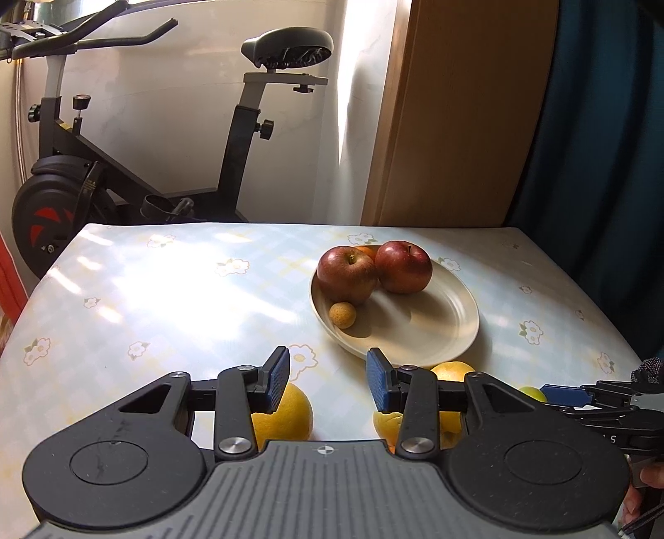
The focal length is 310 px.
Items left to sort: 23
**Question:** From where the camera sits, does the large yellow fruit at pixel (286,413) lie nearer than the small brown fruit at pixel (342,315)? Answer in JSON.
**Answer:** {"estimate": true}

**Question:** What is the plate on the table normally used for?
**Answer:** It is normally used for holding or serving food.

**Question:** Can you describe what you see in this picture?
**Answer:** Your gripper is in front of a table with a patterned cloth, where a plate holds two red fruits and a small brown one, with more yellow fruit near your jaws and an exercise bike behind the table.

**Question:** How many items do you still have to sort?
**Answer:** 23 items

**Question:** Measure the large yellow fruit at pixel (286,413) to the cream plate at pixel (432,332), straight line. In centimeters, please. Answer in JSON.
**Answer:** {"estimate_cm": 20.2}

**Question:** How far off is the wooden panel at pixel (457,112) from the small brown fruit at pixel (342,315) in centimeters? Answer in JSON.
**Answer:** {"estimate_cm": 39.8}

